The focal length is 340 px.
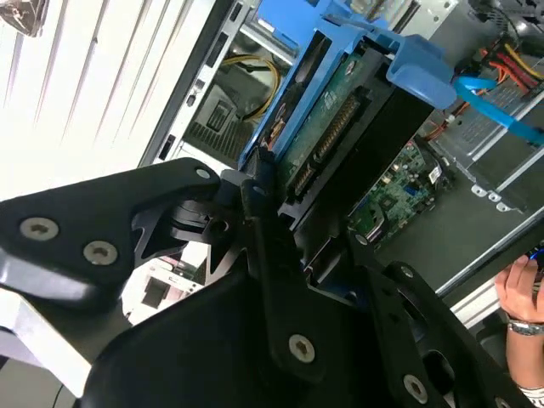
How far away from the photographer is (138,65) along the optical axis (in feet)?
1.364

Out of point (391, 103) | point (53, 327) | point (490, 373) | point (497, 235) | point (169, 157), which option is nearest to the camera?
point (53, 327)

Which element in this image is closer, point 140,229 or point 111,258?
point 111,258

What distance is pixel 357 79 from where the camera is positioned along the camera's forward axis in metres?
0.113

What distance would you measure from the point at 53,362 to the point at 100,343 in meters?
0.011

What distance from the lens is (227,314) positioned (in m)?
0.072

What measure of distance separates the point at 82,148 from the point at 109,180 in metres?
0.456

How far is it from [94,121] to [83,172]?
87mm

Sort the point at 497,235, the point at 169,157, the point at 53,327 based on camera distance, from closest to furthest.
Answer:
the point at 53,327, the point at 169,157, the point at 497,235

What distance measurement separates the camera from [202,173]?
10.9 centimetres

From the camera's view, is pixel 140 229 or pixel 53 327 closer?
pixel 53 327

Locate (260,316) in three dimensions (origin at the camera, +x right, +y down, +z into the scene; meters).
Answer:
(-0.002, 0.023, 0.069)

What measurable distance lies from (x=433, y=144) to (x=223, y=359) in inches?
15.10

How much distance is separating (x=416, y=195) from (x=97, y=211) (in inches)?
18.51

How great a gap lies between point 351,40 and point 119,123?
410 millimetres

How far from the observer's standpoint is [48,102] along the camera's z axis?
1.457 ft

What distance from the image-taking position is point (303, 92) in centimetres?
16.8

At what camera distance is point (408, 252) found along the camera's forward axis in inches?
18.52

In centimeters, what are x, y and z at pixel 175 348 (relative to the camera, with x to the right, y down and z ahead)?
(-1.7, 2.6, 6.1)

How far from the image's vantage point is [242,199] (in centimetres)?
11.2

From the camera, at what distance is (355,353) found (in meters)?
0.076

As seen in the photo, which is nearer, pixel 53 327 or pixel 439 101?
pixel 53 327

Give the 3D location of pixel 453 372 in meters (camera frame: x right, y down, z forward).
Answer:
(0.049, 0.045, 0.088)
